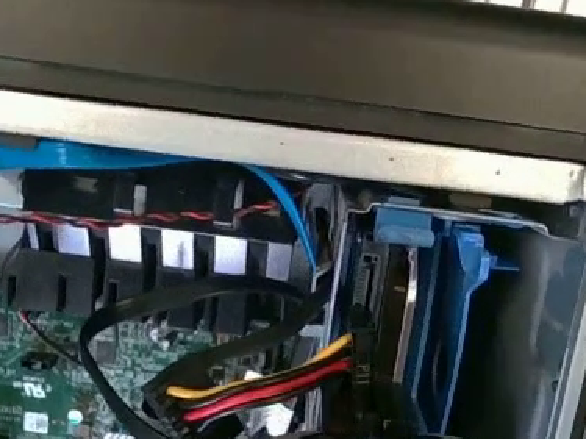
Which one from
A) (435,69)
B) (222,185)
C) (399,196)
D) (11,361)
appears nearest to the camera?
(435,69)

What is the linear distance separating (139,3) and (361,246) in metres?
0.089

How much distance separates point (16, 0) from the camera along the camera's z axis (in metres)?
0.155

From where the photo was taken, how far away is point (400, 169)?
15.8 cm

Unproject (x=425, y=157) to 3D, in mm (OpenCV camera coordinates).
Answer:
(34, -16, 158)

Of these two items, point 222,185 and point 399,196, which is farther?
point 222,185

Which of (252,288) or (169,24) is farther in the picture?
(252,288)

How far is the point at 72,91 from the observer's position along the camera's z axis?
158mm

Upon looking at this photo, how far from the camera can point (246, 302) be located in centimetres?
24.6

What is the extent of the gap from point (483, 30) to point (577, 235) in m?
0.065

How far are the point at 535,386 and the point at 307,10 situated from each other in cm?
14.0

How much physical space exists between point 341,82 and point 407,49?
18 mm

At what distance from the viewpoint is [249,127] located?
15.8cm

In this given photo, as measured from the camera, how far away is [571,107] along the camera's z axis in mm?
154

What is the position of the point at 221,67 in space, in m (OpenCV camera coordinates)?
(-0.018, -0.038, 0.154)

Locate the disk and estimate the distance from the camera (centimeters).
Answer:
(397, 317), 18.5 centimeters

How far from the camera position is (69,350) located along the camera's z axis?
0.334 meters

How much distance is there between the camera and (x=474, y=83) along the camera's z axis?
15.4 cm
